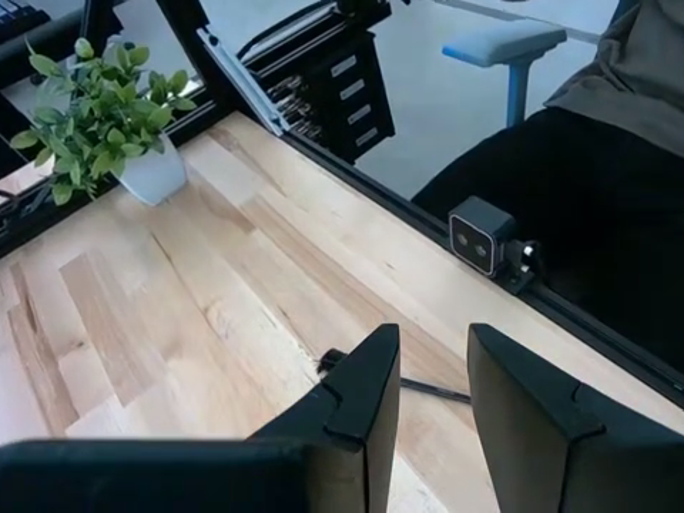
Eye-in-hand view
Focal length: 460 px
The end effector points straight at the green plant at <109, 128> after shifting 0.275 metres left and 0.026 metres up.
In the pointing direction, the distance still to close between the jaws and the green plant at <109, 128> is 0.343 metres.
